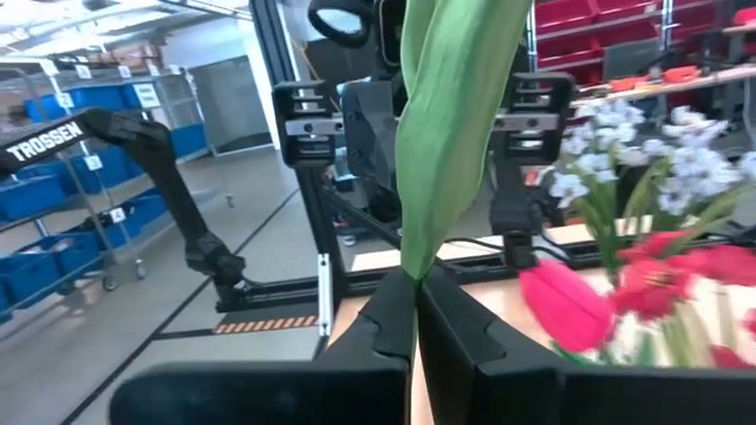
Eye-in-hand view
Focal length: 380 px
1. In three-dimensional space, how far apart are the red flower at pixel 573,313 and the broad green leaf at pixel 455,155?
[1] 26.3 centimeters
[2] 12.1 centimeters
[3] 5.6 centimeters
2
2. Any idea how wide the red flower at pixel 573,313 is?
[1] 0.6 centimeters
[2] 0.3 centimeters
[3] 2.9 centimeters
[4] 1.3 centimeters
3
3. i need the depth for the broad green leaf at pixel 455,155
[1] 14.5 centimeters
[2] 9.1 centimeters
2
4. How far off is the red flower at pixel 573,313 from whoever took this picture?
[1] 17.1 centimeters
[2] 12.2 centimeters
1
